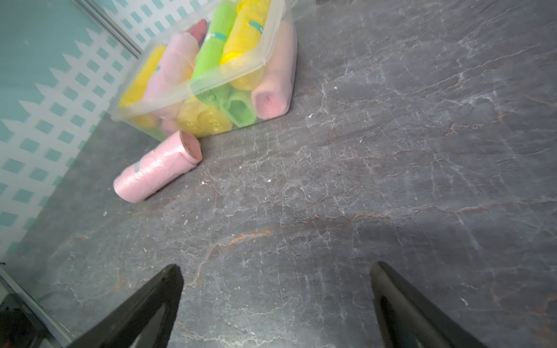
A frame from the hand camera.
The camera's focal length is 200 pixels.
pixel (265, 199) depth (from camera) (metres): 0.229
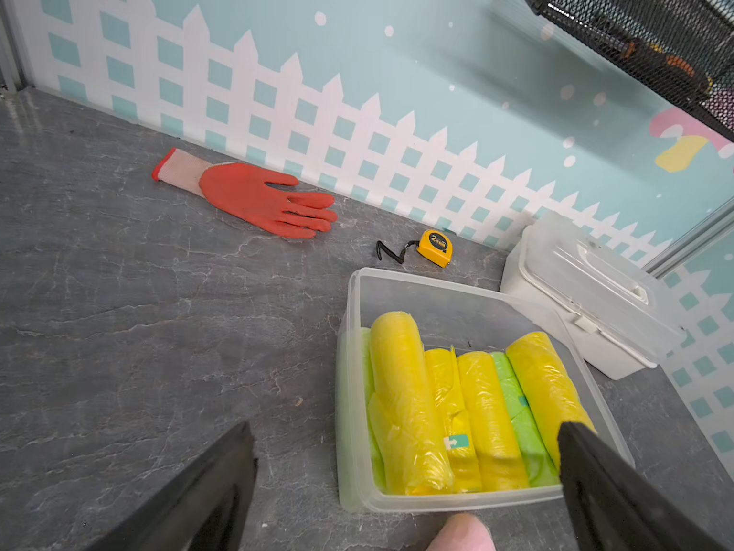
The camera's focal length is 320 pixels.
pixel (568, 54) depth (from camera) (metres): 0.428
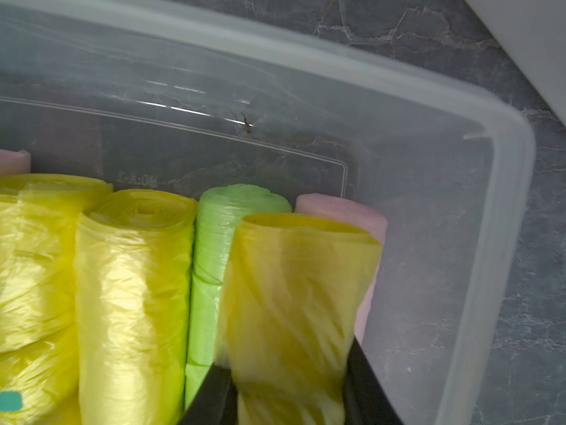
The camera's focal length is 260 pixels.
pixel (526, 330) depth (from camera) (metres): 0.191
